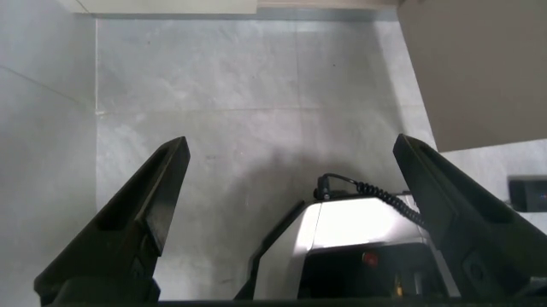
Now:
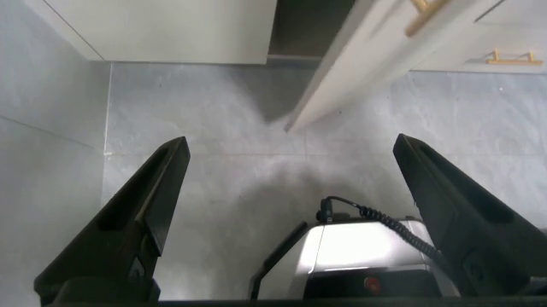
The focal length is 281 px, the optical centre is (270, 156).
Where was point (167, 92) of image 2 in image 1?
[157, 48]
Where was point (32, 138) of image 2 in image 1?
[18, 86]
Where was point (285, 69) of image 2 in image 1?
[277, 21]
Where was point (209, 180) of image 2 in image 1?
[205, 136]
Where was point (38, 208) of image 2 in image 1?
[32, 158]
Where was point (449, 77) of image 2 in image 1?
hidden
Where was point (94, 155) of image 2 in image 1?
[86, 113]
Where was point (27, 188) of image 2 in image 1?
[19, 137]
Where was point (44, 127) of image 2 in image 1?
[31, 77]
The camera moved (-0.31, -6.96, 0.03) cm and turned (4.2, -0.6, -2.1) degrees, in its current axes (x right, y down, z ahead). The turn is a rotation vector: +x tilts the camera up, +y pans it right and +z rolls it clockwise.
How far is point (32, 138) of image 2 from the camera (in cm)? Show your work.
In image 1: (18, 86)
Lens distortion: small
With the camera's turn undone = (18, 86) rotated by (-4.2, 0.6, 2.1) degrees = (30, 99)
Parallax in y = 99 - 138 = -39 px
Pixels from centre = 99 - 156 = -57 px
Depth = (focal length * move down - pixels from centre * move ahead) / parallax = (281 * (-6.96) - (-57) * 0.03) / (-39) = (-1955.76 - (-1.71)) / (-39) = -1954.05 / (-39) = 50.1 cm
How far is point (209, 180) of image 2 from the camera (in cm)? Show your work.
In image 1: (205, 136)
Lens distortion: small
With the camera's turn undone = (205, 136) rotated by (-4.2, 0.6, 2.1) degrees = (209, 154)
Parallax in y = 154 - 180 = -26 px
Pixels from centre = 154 - 156 = -2 px
Depth = (focal length * move down - pixels from centre * move ahead) / parallax = (281 * (-6.96) - (-2) * 0.03) / (-26) = (-1955.76 - (-0.06)) / (-26) = -1955.7 / (-26) = 75.2 cm
